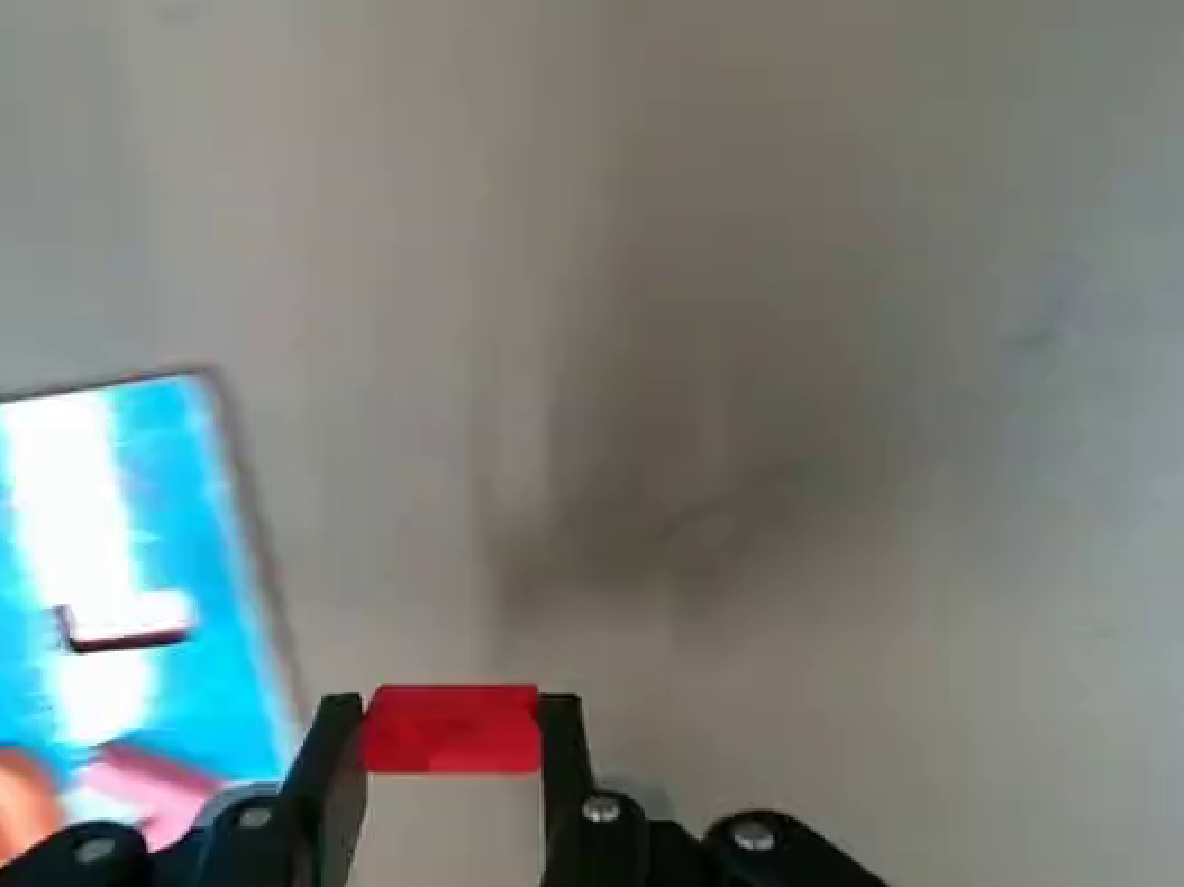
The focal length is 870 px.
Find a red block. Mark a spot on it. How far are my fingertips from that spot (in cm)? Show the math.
Where the fingertips would meet: at (456, 730), depth: about 15.6 cm
Red block: at (423, 726), depth: about 14.9 cm
Ahead = object depth - fingertip depth = 14.9 - 15.6 = -0.7 cm
Right of the fingertips: about -0.5 cm
Down from the fingertips: about -0.3 cm
Total distance = sqrt(ahead^2 + right^2 + down^2) = sqrt((-0.7)^2 + (-0.5)^2 + (-0.3)^2) = 0.9 cm
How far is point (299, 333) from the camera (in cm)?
18.1
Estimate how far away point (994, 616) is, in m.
0.181
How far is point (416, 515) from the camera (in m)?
0.188
